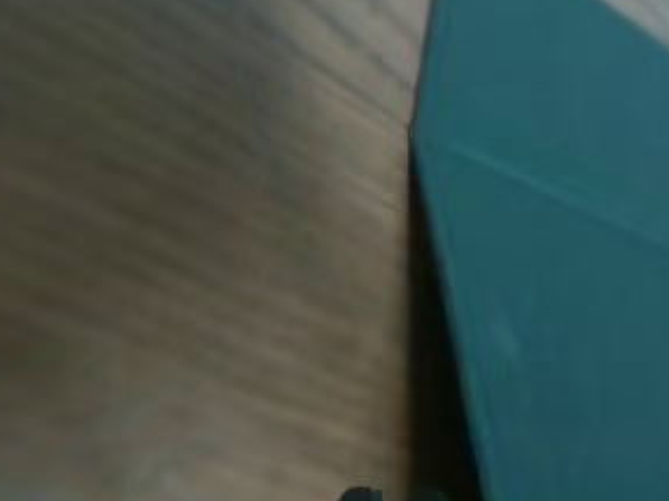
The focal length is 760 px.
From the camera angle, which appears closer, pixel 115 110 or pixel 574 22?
pixel 115 110

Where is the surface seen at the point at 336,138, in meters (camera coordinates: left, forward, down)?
(-0.001, 0.191, -0.028)

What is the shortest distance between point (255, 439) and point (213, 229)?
0.156ft

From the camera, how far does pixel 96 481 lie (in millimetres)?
150

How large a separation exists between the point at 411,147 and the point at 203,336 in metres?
0.08

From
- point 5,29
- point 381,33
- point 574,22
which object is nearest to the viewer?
point 5,29

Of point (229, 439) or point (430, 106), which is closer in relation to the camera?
point (229, 439)

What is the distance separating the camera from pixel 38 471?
0.475 feet

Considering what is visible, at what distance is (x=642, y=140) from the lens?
0.848ft

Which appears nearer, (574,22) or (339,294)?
(339,294)

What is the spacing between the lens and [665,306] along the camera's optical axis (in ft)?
0.76

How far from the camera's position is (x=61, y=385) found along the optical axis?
14.9 cm

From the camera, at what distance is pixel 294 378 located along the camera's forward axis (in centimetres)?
17.7

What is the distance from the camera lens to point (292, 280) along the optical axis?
0.588 feet

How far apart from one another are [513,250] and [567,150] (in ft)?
0.17

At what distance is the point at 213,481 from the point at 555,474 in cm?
7.4

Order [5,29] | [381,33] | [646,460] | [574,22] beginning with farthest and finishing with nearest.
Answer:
[574,22] → [381,33] → [646,460] → [5,29]

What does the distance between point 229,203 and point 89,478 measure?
6.4cm

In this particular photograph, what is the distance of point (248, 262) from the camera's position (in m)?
0.17

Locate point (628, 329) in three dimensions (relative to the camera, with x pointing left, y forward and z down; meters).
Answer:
(-0.084, 0.211, 0.023)

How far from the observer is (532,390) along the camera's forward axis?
0.17m

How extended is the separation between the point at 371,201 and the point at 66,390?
0.09 metres

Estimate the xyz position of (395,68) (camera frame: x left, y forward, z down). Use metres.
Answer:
(-0.017, 0.204, -0.049)
